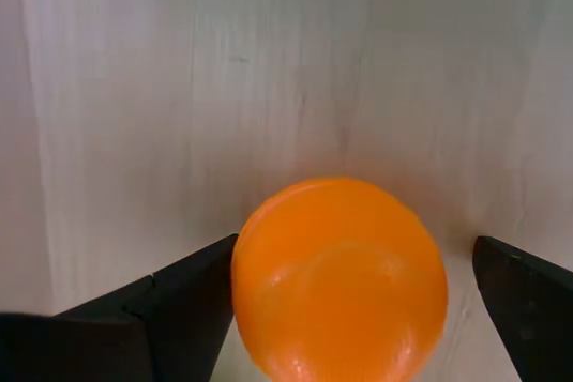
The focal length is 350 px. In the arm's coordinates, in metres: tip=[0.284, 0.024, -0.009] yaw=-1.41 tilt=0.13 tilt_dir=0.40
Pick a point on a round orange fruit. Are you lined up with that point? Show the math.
Round orange fruit: at (340, 279)
Going straight down, the gripper lands at: (358, 253)
Offset right in the picture ~ -0.006 m
Offset up in the picture ~ 0.007 m, ignoring height (the point only appears below the landing spot because of the viewpoint)
Picture right, in the arm's axes = (cos(yaw), sin(yaw)) = (cos(-1.41), sin(-1.41)) = (0.160, -0.987)
Picture up, in the arm's axes = (-sin(yaw), cos(yaw)) = (0.987, 0.160)
Move = offset right * picture right + offset up * picture up = -0.006 * (0.160, -0.987) + 0.007 * (0.987, 0.160) = (0.006, 0.007) m
Goal = tip + move = (0.284, 0.024) + (0.006, 0.007) = (0.290, 0.031) m
Distance to move = sqrt(0.006**2 + 0.007**2) = 0.009 m
Lined up (within 0.02 m)? 0.009 < 0.02, so yes
